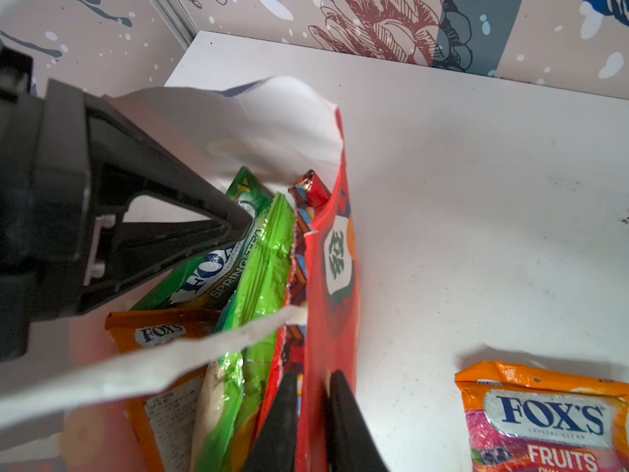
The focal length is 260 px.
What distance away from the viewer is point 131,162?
3.40 inches

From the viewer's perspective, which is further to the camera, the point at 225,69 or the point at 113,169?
the point at 225,69

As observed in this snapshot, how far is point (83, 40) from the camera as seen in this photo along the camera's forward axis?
1.569ft

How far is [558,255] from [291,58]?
19.13 inches

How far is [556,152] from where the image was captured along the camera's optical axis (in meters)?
0.315

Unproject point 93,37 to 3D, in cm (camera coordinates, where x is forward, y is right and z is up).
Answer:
(48.7, -41.5, 34.9)

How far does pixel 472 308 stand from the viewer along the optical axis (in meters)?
0.293

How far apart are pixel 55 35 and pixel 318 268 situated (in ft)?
2.163

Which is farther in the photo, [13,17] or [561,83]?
[13,17]

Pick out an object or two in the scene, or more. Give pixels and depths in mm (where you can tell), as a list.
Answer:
- green chip bag [263, 262]: 159 mm
- red packet [306, 192]

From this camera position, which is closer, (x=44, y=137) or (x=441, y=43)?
(x=44, y=137)

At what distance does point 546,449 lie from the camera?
0.719 feet

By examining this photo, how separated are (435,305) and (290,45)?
485 millimetres

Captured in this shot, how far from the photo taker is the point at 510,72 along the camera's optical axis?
1.195 feet

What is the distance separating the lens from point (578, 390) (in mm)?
237

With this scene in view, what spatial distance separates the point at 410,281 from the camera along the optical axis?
1.043 ft

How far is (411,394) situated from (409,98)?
36.7cm

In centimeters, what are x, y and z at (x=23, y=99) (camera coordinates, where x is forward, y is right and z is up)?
(7.4, -8.3, 3.6)
